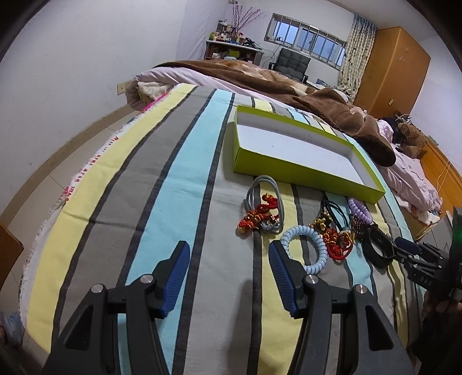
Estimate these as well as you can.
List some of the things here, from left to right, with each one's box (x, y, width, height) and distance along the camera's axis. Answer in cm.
brown blanket: [158, 60, 238, 106]; 66.6 cm
dark wooden desk: [204, 40, 59, 25]; 184.4 cm
green box: [232, 106, 153, 98]; 27.1 cm
black office chair: [269, 48, 42, 35]; 183.4 cm
light blue coil bracelet: [280, 225, 48, 50]; 15.9 cm
black hair tie: [321, 199, 28, 32]; 20.4 cm
red cord bracelet: [322, 228, 32, 32]; 16.2 cm
purple coil hair tie: [347, 198, 26, 27]; 19.7 cm

